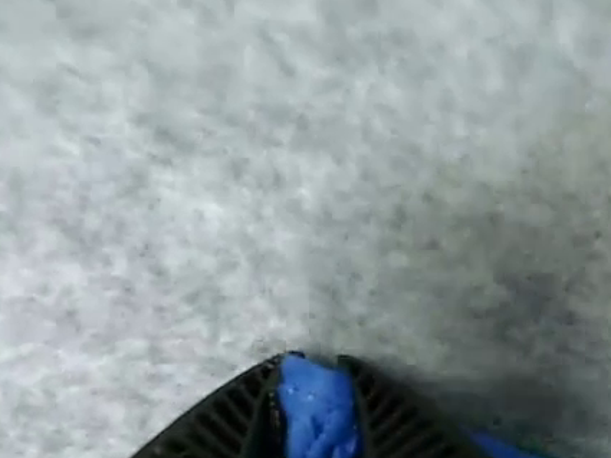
What distance separates the surface at <337, 430> from the surface at <186, 22>? -> 76 millimeters
how far away is the surface at <25, 296> from the camera in this shot -> 129 millimeters
Is the surface at <417, 99> more than 60 millimeters from where the picture was taken? Answer yes or no. -> Yes
What's the distance from my viewpoint to the surface at <409, 381>? -> 131 millimeters
Work out how far the surface at <153, 276> is from the camera's viewpoint. -> 126 millimeters
Where along the depth axis is the surface at <337, 430>, counting from the camera? -> 119 millimeters
depth from camera for the surface at <186, 22> -> 110 millimeters
Estimate depth: the surface at <365, 137>. -> 115 millimeters
